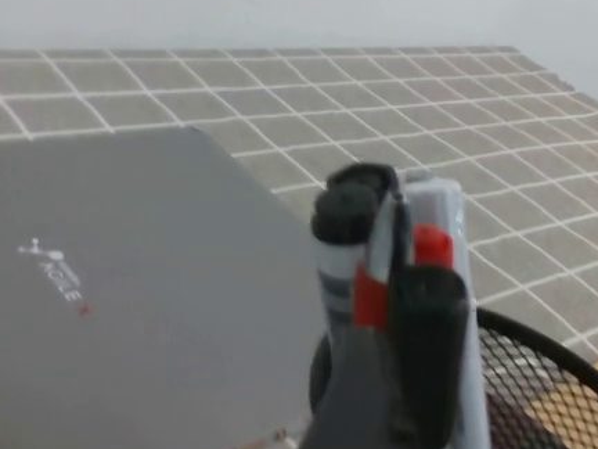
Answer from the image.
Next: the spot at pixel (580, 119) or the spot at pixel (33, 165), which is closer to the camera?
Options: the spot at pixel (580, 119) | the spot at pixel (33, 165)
the spot at pixel (33, 165)

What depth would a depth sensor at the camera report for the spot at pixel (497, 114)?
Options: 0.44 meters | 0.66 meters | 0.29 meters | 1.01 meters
0.66 meters

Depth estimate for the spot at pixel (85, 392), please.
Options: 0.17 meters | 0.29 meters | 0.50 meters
0.29 meters

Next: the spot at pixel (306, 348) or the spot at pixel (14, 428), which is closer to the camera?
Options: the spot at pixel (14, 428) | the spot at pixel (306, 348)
the spot at pixel (14, 428)

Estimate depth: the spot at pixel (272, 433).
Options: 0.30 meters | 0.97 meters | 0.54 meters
0.30 meters

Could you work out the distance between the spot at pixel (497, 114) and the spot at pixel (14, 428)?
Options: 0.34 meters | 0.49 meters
0.49 meters

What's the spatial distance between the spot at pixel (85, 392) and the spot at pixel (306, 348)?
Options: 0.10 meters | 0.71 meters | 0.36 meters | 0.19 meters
0.10 meters

